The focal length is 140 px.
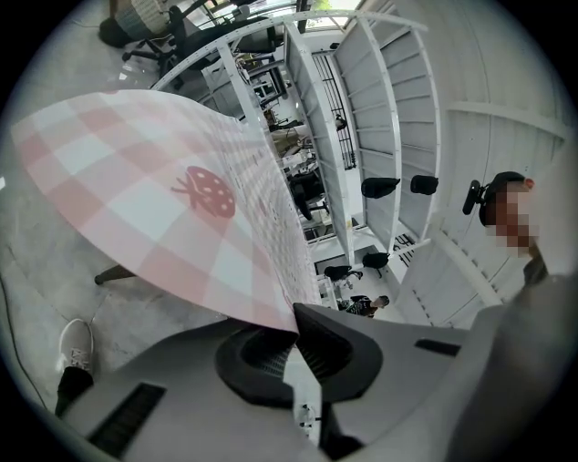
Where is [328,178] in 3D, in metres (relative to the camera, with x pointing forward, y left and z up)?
(1.067, -0.324, 0.435)

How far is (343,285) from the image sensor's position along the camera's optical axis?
3927 millimetres

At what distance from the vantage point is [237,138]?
0.833 ft

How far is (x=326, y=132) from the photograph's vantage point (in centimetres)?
65.2

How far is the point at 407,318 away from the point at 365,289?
150.9 cm

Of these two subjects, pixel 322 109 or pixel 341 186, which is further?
pixel 341 186

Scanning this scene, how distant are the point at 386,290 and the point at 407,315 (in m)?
0.970

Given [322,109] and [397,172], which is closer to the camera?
[322,109]

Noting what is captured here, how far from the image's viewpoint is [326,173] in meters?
1.077

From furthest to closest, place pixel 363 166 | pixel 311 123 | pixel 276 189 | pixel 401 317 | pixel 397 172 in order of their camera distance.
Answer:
pixel 401 317 → pixel 363 166 → pixel 311 123 → pixel 397 172 → pixel 276 189

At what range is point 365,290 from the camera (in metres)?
3.691

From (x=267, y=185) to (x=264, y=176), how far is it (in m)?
0.032

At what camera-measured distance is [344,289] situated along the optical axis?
3928 mm

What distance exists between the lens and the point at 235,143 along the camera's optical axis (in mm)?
238

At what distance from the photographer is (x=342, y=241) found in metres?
1.346

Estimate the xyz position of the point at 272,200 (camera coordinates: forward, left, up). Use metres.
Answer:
(0.403, 0.050, 0.090)

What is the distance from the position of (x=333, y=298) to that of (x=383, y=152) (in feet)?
4.573

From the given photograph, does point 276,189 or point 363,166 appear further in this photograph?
point 363,166

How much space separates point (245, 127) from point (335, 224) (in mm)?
1327

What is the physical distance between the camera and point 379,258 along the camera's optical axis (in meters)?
1.156

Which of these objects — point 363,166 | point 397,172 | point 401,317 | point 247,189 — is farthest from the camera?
point 401,317

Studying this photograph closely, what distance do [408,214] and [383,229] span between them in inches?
17.57

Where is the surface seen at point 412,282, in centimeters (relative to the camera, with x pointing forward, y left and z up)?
(241.0, -283.3, -118.5)
